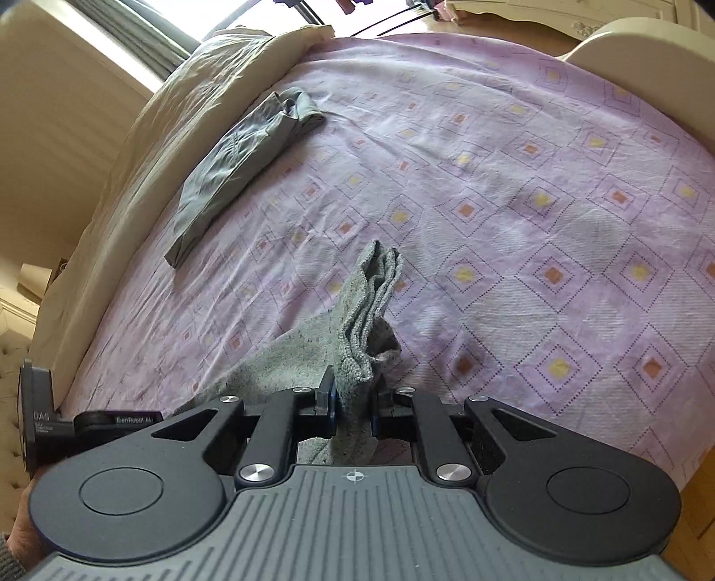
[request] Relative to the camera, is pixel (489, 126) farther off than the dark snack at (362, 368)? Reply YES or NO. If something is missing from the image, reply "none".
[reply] none
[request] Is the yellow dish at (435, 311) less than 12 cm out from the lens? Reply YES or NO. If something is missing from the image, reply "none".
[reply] none
[request] Locate the bed sheet and estimate the distance from the camera (cm). If something is missing from the image, reply "none".
[reply] (491, 201), 22.9 cm
[request] Is there a beige cover in view? Reply YES or NO.
[reply] YES.
[request] Work out whether pixel (423, 271) or pixel (440, 108) is the more distant one. Reply in plain English.
[reply] Out of pixel (423, 271) and pixel (440, 108), the one further from the camera is pixel (440, 108).
[request] From this vantage point, how far off is pixel (414, 109), in cm? Reply in plain English.
[reply] Pixel (414, 109) appears at a camera distance of 33.1 cm.
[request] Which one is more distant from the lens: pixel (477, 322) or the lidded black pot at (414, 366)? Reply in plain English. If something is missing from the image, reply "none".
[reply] none
